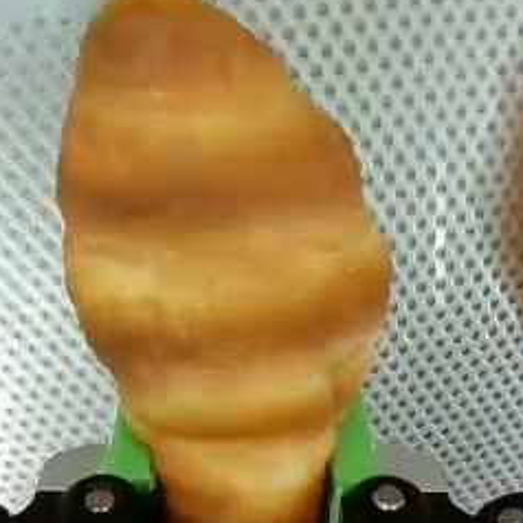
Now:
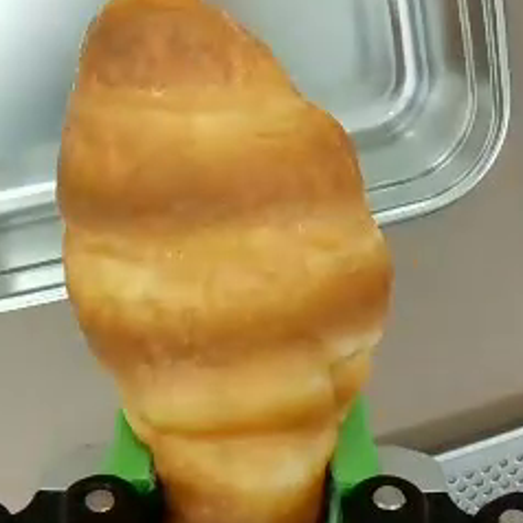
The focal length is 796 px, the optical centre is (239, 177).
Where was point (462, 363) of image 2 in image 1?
out of view
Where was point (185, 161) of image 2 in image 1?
moved
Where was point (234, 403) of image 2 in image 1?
moved
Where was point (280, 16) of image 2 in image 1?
out of view
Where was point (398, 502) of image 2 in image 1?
on the gripper
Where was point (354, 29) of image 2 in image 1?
out of view
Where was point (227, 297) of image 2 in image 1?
moved
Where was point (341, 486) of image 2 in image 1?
on the gripper
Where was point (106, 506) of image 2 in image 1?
on the gripper
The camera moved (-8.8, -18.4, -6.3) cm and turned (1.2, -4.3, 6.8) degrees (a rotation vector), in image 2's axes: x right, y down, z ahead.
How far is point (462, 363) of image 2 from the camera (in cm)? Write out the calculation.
In image 1: out of view, so can't triangulate
Depth: about 30.3 cm
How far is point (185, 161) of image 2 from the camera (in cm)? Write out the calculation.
In image 1: it moved, so can't triangulate
Depth: about 10.5 cm
